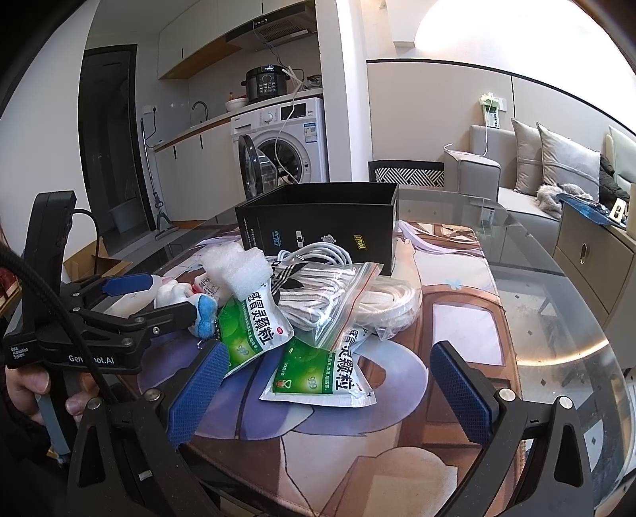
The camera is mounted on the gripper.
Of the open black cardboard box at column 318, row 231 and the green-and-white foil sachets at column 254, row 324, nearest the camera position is the green-and-white foil sachets.
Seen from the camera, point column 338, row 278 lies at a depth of 0.183 metres.
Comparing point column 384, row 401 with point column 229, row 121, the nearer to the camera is point column 384, row 401.
